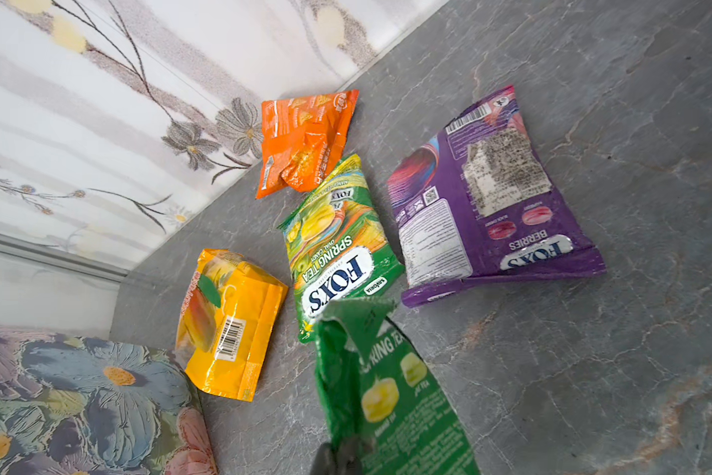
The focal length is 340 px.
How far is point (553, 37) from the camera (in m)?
0.28
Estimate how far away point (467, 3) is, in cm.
35.9
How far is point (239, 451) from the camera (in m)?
0.40
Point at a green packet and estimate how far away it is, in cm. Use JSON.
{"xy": [381, 394], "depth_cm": 10.2}
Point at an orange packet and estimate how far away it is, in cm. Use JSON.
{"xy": [304, 123], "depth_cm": 42.0}
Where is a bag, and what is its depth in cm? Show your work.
Position in the image: (485, 219)
Edge pixels: (473, 104), (503, 281)
Size in pixels = sqrt((503 - 473)^2 + (281 - 104)^2) = 180 px
Physical size: about 14.4 cm
Depth = focal length * physical size / size in pixels = 340 * 14.4 / 180 = 27.2 cm
